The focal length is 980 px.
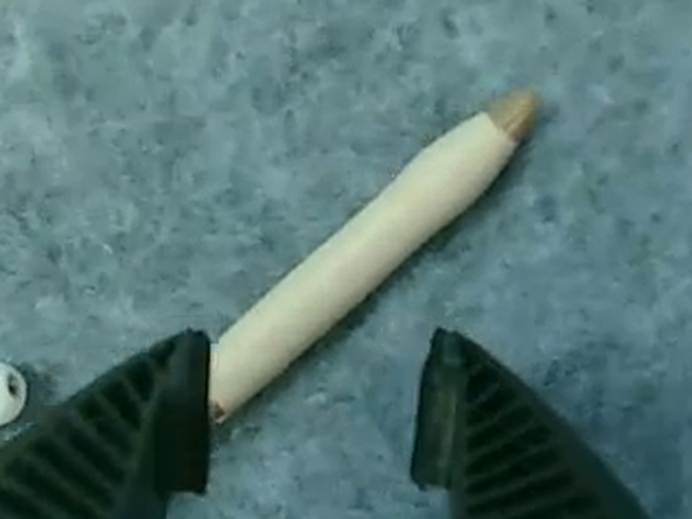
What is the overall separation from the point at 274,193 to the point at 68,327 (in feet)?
0.150

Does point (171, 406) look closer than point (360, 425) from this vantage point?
Yes

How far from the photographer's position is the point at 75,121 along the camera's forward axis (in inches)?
6.40

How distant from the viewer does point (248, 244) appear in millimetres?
166

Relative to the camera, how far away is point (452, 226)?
0.161m

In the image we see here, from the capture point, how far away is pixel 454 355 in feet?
0.422

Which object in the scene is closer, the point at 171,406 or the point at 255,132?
the point at 171,406

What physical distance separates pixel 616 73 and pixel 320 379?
70mm

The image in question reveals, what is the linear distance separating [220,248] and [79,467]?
0.069m

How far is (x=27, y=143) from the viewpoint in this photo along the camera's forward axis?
165mm

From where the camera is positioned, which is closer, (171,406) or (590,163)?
(171,406)

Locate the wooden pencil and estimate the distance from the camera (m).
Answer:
(377,241), 0.153 m

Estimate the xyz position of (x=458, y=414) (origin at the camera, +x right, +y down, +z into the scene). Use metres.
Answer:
(0.013, 0.018, 0.117)

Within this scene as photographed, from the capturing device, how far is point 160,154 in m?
0.163

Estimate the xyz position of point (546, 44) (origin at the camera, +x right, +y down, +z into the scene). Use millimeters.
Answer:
(30, -33, 150)

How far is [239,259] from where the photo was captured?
16.7cm

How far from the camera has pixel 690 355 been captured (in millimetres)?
163
